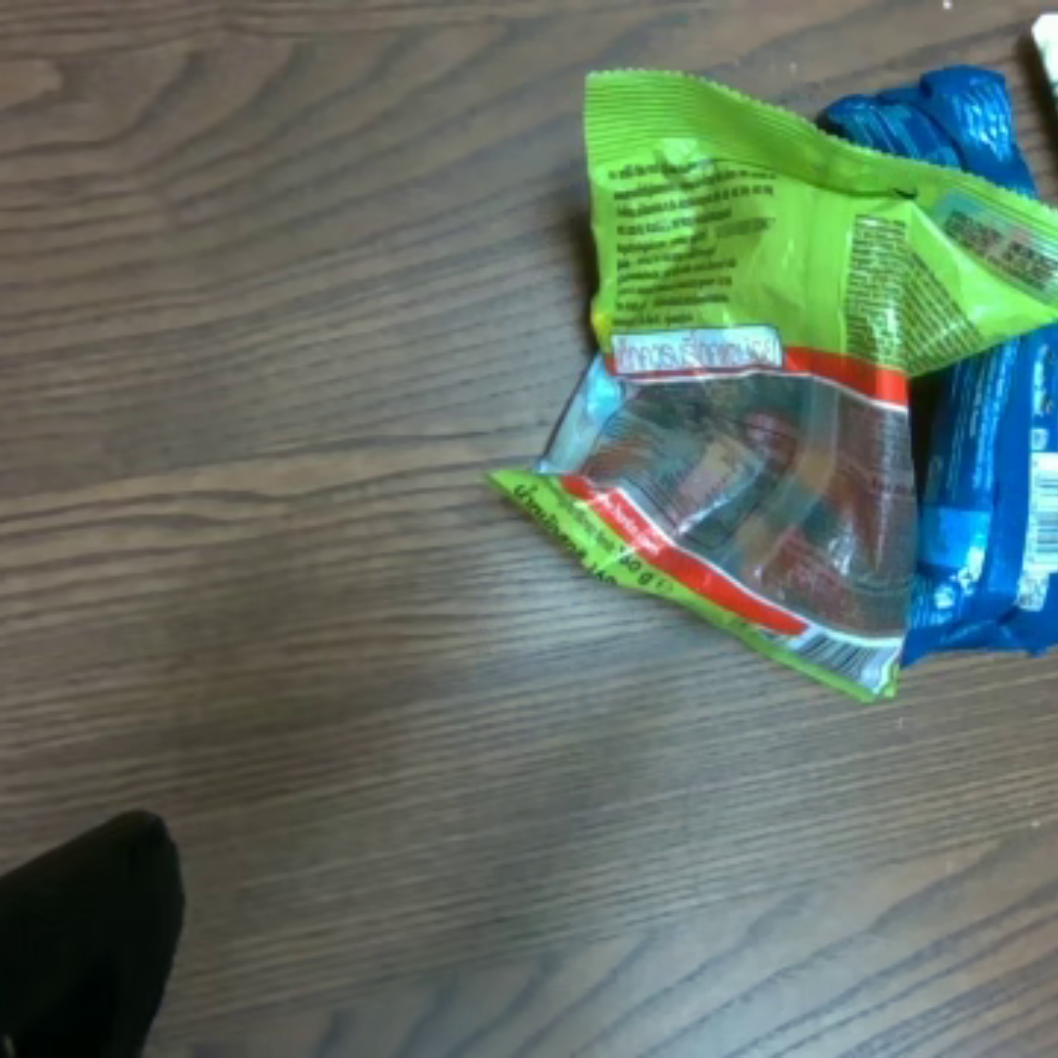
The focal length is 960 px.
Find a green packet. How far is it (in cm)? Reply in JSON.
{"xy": [818, 265], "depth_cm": 24.6}
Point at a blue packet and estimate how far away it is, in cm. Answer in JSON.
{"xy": [994, 401], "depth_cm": 27.6}
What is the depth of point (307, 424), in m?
0.281
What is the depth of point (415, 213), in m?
0.288
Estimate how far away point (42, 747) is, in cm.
26.5
